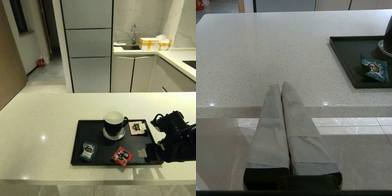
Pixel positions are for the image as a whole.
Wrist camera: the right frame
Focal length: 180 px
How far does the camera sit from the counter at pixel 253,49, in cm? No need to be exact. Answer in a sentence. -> The camera is separated from the counter at pixel 253,49 by 53 cm.
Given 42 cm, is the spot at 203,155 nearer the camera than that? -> no
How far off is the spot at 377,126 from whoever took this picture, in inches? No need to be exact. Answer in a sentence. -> The estimated depth of the spot at 377,126 from the camera is 55 in.
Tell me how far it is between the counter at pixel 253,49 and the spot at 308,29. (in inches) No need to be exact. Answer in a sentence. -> The direct distance between the counter at pixel 253,49 and the spot at 308,29 works out to 10 in.
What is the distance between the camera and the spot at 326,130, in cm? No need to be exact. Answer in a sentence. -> The z-distance from the camera to the spot at 326,130 is 132 cm.
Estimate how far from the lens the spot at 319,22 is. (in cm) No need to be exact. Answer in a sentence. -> Seen from the camera, the spot at 319,22 lies at a depth of 72 cm.
